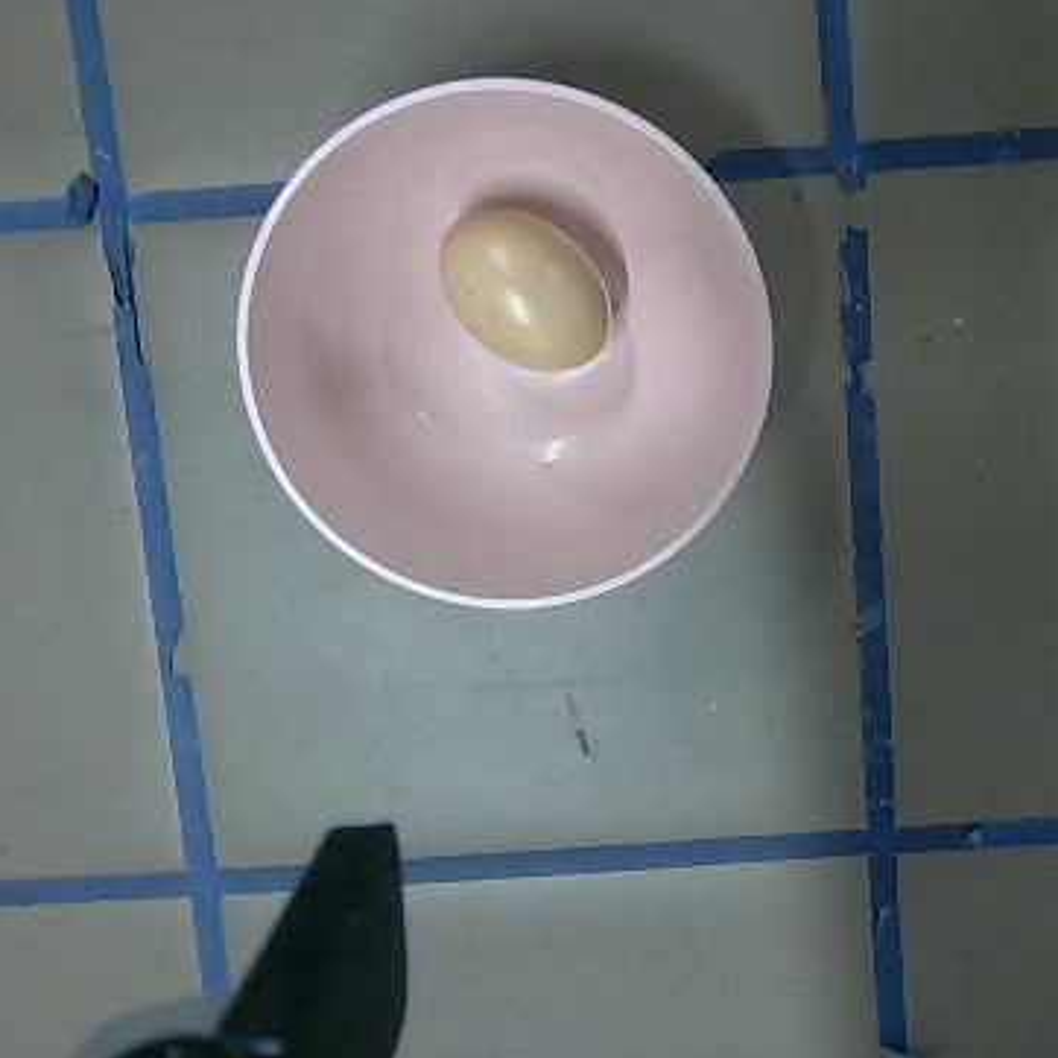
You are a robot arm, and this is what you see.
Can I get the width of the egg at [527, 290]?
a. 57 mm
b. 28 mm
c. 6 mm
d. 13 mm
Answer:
a. 57 mm
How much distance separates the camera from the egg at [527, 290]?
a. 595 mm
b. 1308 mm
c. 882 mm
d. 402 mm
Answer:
d. 402 mm
